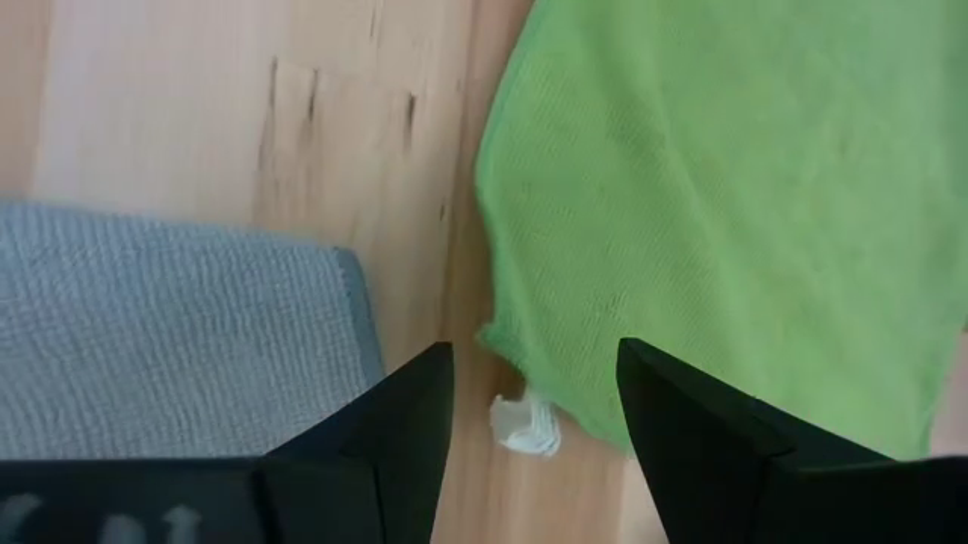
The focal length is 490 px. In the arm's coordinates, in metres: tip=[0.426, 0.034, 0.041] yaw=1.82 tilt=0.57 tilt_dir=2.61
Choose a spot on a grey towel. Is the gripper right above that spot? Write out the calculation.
Grey towel: at (189, 337)
Where the gripper would land: (465, 346)
Error right in the picture ≈ -0.071 m
Error up in the picture ≈ 0.006 m
Picture right, in the arm's axes = (cos(yaw), sin(yaw)) = (cos(1.82), sin(1.82)) = (-0.247, 0.969)
Picture up, in the arm's axes = (-sin(yaw), cos(yaw)) = (-0.969, -0.247)
Move = error right · picture right + error up · picture up = -0.071 · (-0.247, 0.969) + 0.006 · (-0.969, -0.247) = (0.012, -0.070) m
Target = tip + move = (0.426, 0.034) + (0.012, -0.070) = (0.438, -0.036) m
Length of the move = √(0.012² + (-0.070)²) = 0.071 m
Lined up (within 0.02 m)? 0.071 ≥ 0.02, so no
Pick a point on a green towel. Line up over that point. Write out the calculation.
Green towel: at (723, 173)
Where the gripper would land: (465, 346)
Error right in the picture ≈ 0.109 m
Error up in the picture ≈ 0.064 m
Picture right, in the arm's axes = (cos(yaw), sin(yaw)) = (cos(1.82), sin(1.82)) = (-0.247, 0.969)
Picture up, in the arm's axes = (-sin(yaw), cos(yaw)) = (-0.969, -0.247)
Move = error right · picture right + error up · picture up = 0.109 · (-0.247, 0.969) + 0.064 · (-0.969, -0.247) = (-0.089, 0.090) m
Target = tip + move = (0.426, 0.034) + (-0.089, 0.090) = (0.337, 0.124) m
Length of the move = √((-0.089)² + 0.090²) = 0.127 m
Lined up before the move (within 0.02 m)? 0.127 ≥ 0.02, so no
